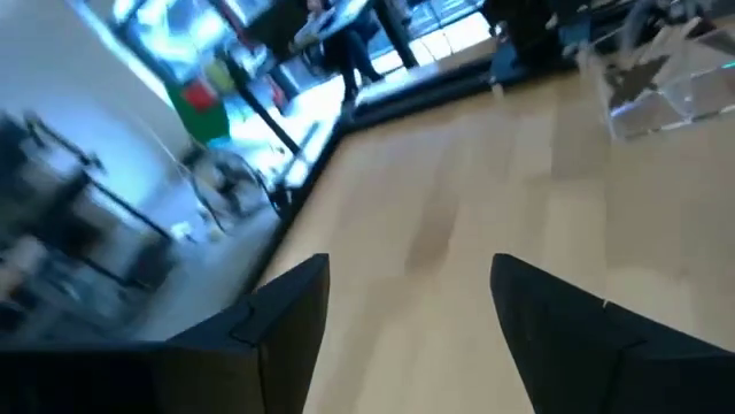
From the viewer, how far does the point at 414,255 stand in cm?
41.8

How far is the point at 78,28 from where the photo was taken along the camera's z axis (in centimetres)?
353.8

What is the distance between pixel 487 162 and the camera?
45.6cm

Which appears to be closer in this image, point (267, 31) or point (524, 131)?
point (524, 131)

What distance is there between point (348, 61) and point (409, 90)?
2165 millimetres

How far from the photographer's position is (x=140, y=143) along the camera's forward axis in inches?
152.57

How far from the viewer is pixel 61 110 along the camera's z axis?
3460 mm

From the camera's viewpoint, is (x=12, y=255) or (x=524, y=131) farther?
(x=12, y=255)

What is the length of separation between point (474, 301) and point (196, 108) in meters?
3.00

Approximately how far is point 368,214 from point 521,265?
1.415ft

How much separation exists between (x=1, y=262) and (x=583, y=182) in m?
3.78

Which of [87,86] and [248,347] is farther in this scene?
[87,86]

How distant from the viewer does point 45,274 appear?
289.8cm

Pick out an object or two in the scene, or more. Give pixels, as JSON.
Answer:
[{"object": "clear container", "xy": [665, 93]}]

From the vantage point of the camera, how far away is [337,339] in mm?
396

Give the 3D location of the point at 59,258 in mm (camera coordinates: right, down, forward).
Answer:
(-2529, 381, 2985)

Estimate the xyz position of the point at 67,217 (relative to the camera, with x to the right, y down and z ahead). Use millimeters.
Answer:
(-2549, 57, 3089)

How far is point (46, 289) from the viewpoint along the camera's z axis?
9.467ft
